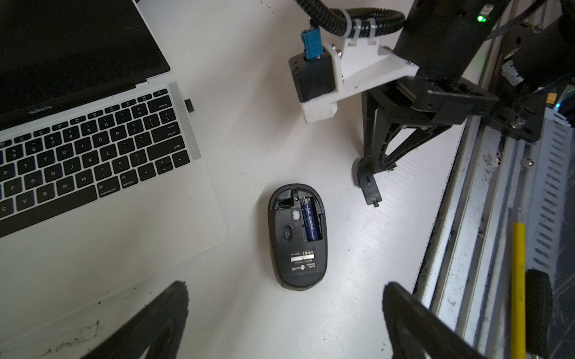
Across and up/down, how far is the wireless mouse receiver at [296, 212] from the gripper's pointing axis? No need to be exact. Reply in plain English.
To line the gripper up with the wireless mouse receiver at [296, 212] in its own frame, it should move 1 centimetre to the right and 3 centimetres down.

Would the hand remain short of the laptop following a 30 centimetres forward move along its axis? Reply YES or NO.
NO.

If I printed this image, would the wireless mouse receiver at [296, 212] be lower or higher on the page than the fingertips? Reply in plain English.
The wireless mouse receiver at [296, 212] is higher in the image.

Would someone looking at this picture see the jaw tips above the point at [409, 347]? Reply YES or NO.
YES.

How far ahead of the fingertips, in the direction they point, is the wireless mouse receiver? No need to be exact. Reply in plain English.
In the pointing direction, the distance still to close between the jaws and the wireless mouse receiver is 10 centimetres.

